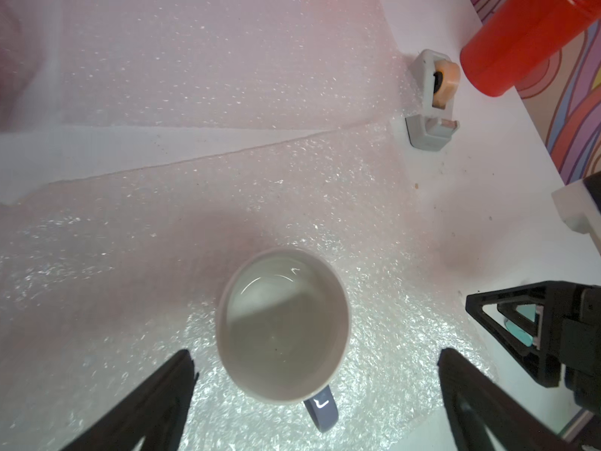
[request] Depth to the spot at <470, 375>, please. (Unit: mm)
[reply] About 76 mm.
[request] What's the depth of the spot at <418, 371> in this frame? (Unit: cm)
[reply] Somewhere near 25.7 cm.
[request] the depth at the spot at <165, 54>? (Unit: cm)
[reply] Approximately 27.1 cm.
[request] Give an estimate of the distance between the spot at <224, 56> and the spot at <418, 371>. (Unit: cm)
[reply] About 38.5 cm apart.
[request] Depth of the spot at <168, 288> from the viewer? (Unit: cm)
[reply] It's about 21.9 cm away.
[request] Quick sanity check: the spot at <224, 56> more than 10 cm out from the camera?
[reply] yes
